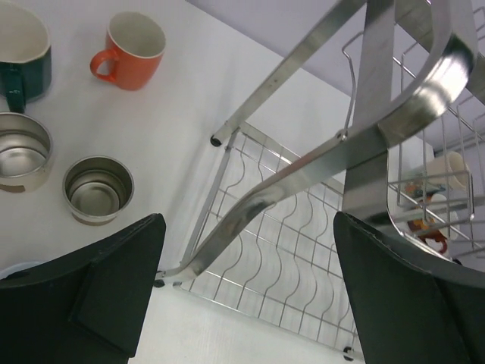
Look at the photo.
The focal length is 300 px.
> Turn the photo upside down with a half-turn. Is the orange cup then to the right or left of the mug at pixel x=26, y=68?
left
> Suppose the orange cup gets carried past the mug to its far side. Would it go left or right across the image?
left
